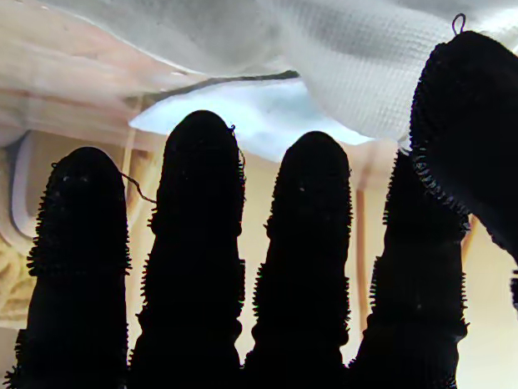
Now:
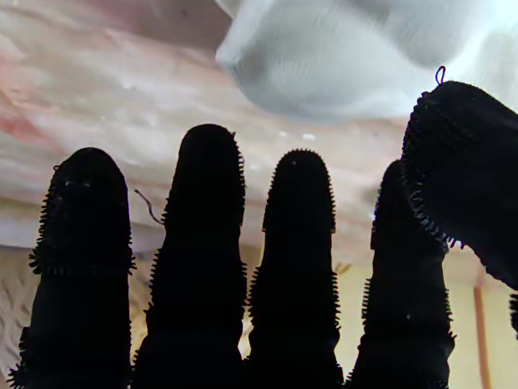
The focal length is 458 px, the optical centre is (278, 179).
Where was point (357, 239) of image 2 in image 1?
hidden
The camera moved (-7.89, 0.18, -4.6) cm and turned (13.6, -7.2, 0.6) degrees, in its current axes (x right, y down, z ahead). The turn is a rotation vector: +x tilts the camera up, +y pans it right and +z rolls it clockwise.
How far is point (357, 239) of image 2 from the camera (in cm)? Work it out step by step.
Match in image 1: hidden, so can't triangulate
Depth ≈ 35.1 cm
